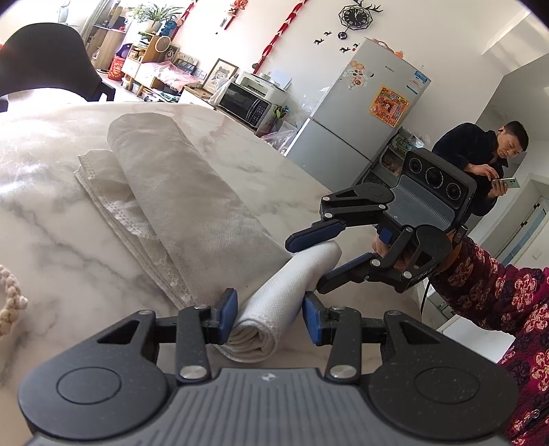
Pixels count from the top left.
Query: Need to know the nearer one: the spot at pixel column 408, row 120 or the spot at pixel column 316, row 211. Reply in plain English.
Result: Between the spot at pixel column 408, row 120 and the spot at pixel column 316, row 211, the lens is nearest to the spot at pixel column 316, row 211.
Query: Would you say the spot at pixel column 205, row 38 lies more than 3300 mm from where the camera is? (yes/no)
Result: no
Query: Give me the range from the camera to the spot at pixel column 322, row 51. Answer in millimeters. Roughly is fine. Reply in plain English.
Result: As far as I can tell, the spot at pixel column 322, row 51 is 1873 mm from the camera.
Query: Is the spot at pixel column 333, row 325 farther from the camera than the spot at pixel column 158, row 116, or is it the other way around? Reply in plain English.
Result: Of the spot at pixel column 333, row 325 and the spot at pixel column 158, row 116, the more distant from the viewpoint is the spot at pixel column 158, row 116.
Query: Find the distance between the spot at pixel column 226, row 249 and the spot at pixel column 322, row 51. Answer in millimeters. Roughly is fine. Reply in plain English.
Result: Measured point to point, the spot at pixel column 226, row 249 and the spot at pixel column 322, row 51 are 2490 mm apart.
Query: Guess how far the spot at pixel column 226, row 249 is from the lens. Answer in millimeters. Roughly is fine. Reply in plain English.
Result: Relative to the camera, the spot at pixel column 226, row 249 sits at a depth of 169 mm.
Query: The spot at pixel column 158, row 116 to the spot at pixel column 408, row 120, how far? Answer in millimeters. Roughly is fine. Reply in plain English.
Result: The spot at pixel column 158, row 116 and the spot at pixel column 408, row 120 are 2146 mm apart.
